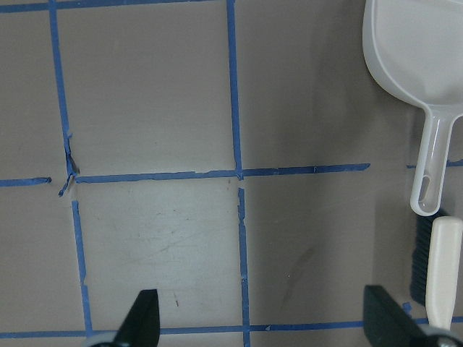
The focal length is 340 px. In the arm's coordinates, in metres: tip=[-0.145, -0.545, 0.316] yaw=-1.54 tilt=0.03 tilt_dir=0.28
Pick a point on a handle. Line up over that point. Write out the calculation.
Handle: at (447, 228)
Going straight down, the gripper lands at: (245, 195)
Error right in the image ≈ 0.257 m
Error up in the image ≈ -0.040 m
Image right, in the arm's axes = (cos(yaw), sin(yaw)) = (cos(-1.54), sin(-1.54)) = (0.031, -1.000)
Image up, in the arm's axes = (-sin(yaw), cos(yaw)) = (1.000, 0.031)
Move = error right * image right + error up * image up = 0.257 * (0.031, -1.000) + (-0.040) * (1.000, 0.031) = (-0.032, -0.258) m
Goal = tip + move = (-0.145, -0.545) + (-0.032, -0.258) = (-0.177, -0.803) m
Distance to move = sqrt((-0.032)^2 + (-0.258)^2) = 0.260 m
Lined up before moving (within 0.02 m)? 0.260 >= 0.02, so no
